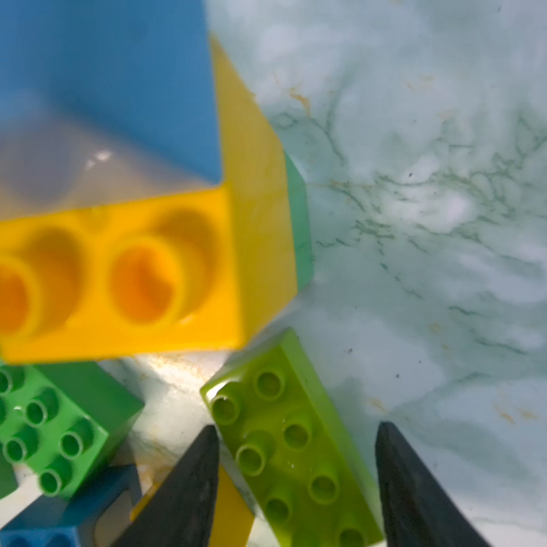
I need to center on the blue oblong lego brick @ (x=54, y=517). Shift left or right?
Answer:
left
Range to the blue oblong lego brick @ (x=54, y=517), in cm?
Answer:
10.3 cm
